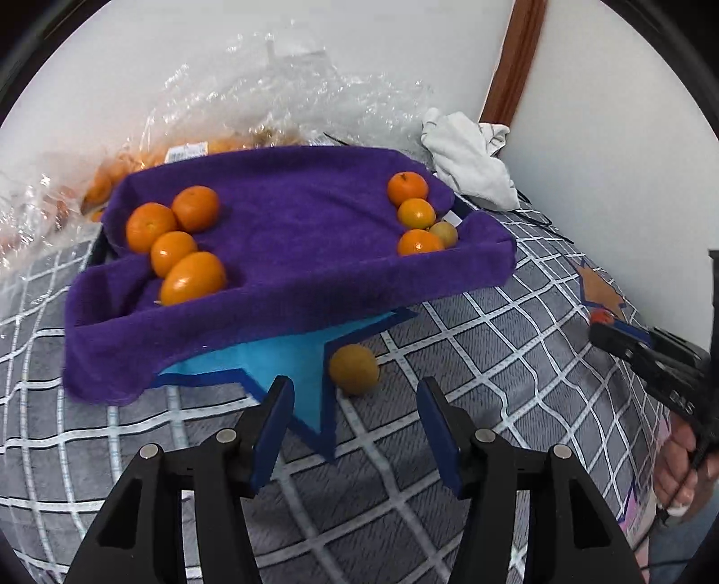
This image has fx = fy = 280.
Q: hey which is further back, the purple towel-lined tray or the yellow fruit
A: The purple towel-lined tray.
